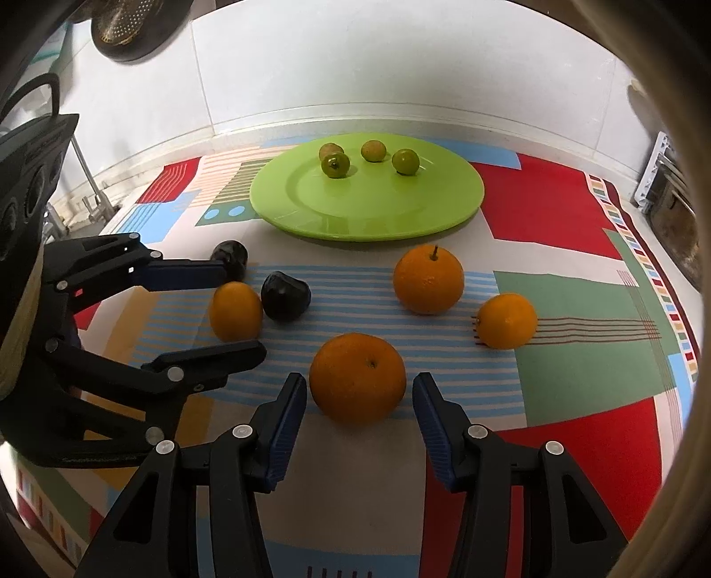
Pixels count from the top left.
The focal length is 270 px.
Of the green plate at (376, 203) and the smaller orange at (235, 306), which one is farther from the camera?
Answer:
The green plate
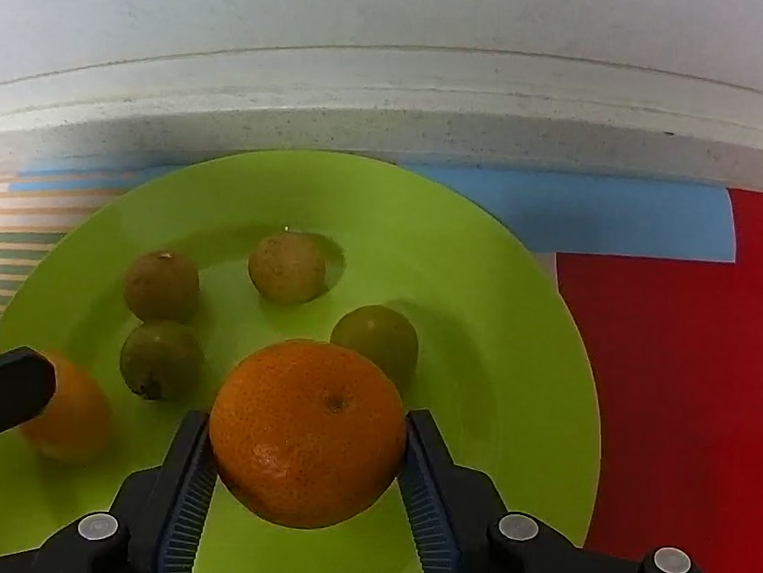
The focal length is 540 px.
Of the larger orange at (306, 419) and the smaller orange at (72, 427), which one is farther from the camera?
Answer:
The smaller orange
